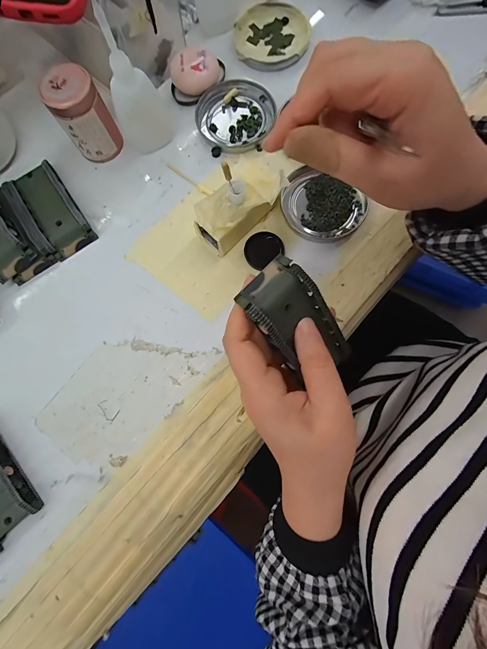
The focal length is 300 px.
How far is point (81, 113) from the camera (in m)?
0.260
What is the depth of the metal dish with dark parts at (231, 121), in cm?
30.9
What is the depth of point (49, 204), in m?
0.282
